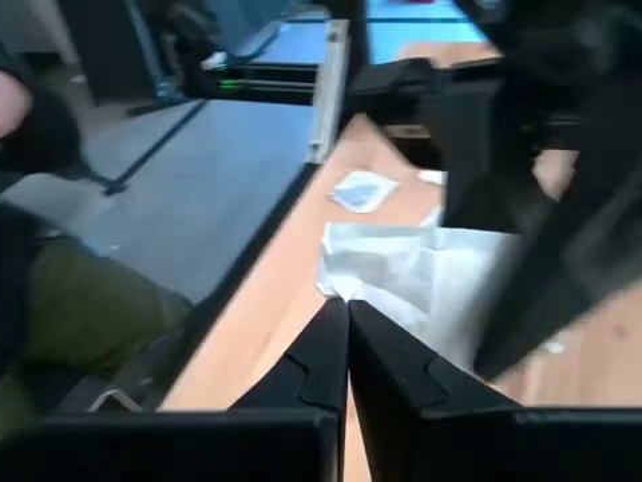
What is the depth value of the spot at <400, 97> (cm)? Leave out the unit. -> 17.3
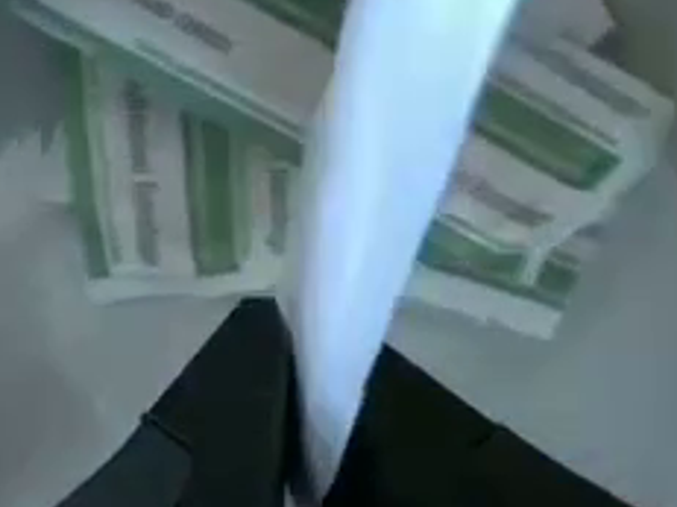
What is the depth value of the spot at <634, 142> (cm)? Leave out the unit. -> 15.2
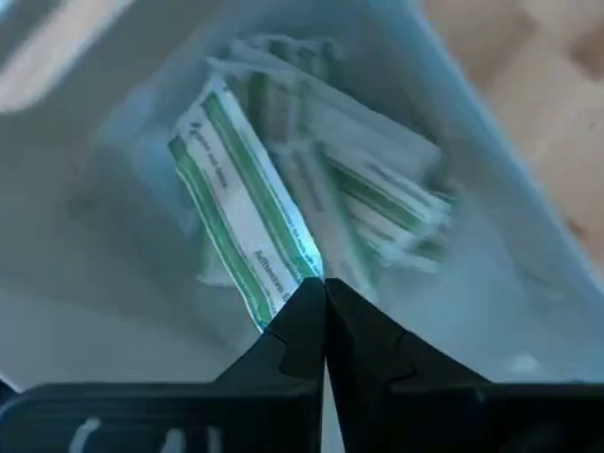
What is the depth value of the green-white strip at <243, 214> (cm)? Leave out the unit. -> 12.7
